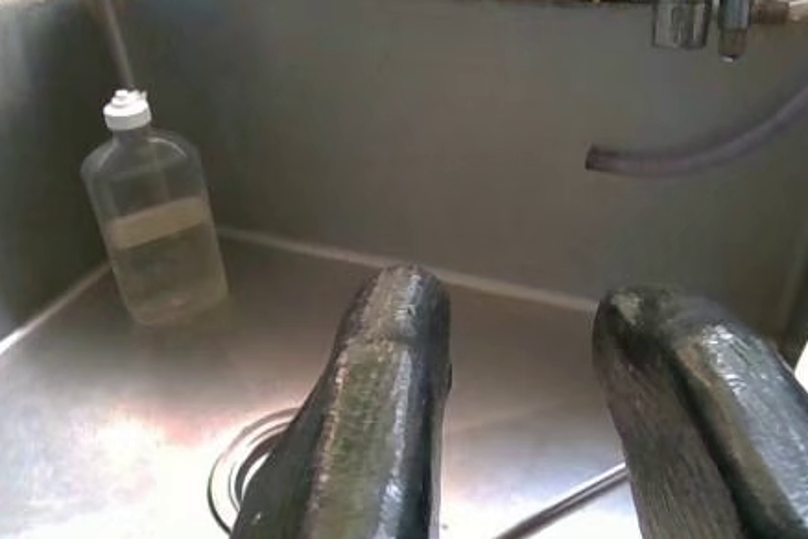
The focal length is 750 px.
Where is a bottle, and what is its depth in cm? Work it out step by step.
Location: (146, 179)
Endpoints: (116, 91), (188, 316)
Size in the image = √((188 - 116)² + (316 - 91)²) = 236 px
Actual size ≈ 16.5 cm
Distance from the camera = focal length · actual size / size in the image = 750 · 16.5 / 236 = 52.4 cm
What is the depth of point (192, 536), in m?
0.402
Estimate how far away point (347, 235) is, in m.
0.574
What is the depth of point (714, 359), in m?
0.071
